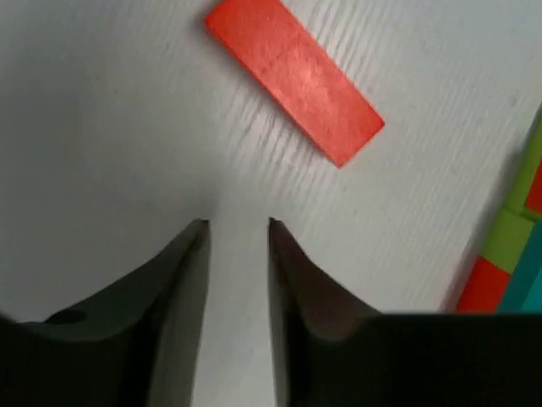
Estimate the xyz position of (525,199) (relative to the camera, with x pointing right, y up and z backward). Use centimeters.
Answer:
(11.4, 0.2, -21.6)

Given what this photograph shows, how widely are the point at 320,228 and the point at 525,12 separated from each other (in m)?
0.130

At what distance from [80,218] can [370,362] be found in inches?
7.10

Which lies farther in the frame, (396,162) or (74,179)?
(396,162)

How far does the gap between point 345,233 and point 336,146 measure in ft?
0.167

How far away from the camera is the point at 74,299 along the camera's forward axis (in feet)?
0.672

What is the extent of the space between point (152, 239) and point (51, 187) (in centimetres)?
4.6

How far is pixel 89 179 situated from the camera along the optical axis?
0.193 metres

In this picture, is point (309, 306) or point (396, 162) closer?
point (309, 306)

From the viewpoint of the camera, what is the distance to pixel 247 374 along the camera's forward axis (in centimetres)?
22.8

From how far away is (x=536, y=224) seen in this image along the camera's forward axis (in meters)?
0.204

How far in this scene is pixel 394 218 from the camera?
0.220 m

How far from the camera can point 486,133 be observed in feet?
0.712

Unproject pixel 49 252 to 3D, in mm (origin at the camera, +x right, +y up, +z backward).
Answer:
(-93, -21, -198)

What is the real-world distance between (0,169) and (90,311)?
136 mm

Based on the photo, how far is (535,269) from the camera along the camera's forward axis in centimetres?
19.8

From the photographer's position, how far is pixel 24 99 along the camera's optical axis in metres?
0.181

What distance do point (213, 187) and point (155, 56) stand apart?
0.058m

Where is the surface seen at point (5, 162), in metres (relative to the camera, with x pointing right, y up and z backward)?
(-0.106, 0.016, -0.186)

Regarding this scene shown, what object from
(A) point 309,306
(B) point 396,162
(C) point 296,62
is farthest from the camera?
(B) point 396,162

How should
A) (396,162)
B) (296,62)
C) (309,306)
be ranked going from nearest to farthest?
1. (309,306)
2. (296,62)
3. (396,162)

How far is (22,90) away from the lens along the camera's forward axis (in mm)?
180

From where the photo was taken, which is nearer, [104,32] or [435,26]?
[104,32]
